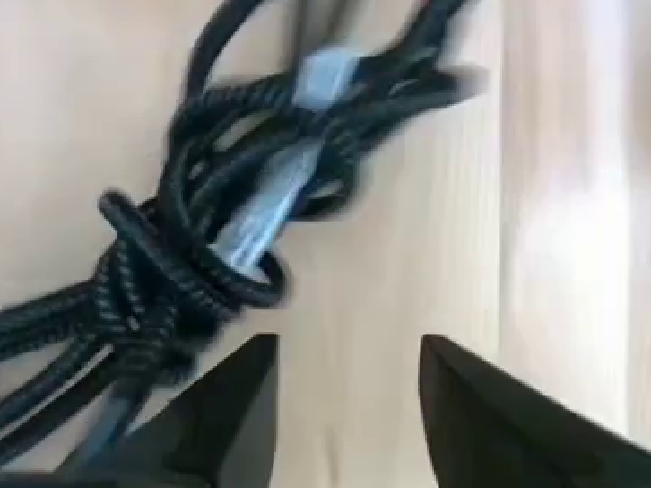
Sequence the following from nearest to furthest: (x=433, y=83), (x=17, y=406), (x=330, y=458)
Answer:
(x=17, y=406)
(x=330, y=458)
(x=433, y=83)

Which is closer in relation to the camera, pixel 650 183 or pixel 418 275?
pixel 418 275

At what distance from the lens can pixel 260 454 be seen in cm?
8.5

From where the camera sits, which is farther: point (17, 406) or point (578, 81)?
point (578, 81)

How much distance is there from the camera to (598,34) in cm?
19.5

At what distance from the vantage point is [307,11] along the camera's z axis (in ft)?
0.528

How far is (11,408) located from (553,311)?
5.87 inches

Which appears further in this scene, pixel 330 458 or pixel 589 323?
pixel 589 323

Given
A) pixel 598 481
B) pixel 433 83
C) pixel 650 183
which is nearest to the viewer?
pixel 598 481

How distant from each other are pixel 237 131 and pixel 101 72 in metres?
0.035

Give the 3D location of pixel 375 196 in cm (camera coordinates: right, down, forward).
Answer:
(1.4, -1.3, 16.3)

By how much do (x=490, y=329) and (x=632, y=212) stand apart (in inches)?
2.61

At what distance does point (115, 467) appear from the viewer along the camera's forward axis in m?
0.058

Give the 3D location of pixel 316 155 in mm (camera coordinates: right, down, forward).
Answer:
(-3, -23, 153)

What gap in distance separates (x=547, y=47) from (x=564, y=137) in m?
0.029

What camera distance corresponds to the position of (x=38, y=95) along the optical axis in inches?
5.19

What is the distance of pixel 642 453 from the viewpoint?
0.065m

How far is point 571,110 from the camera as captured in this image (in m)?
0.187

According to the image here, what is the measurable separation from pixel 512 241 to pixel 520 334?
0.090 feet

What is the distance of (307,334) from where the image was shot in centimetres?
15.2

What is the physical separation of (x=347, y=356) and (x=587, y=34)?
0.428 feet

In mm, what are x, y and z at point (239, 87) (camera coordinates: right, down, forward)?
(-22, -40, 149)

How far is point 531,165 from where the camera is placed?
0.180 m
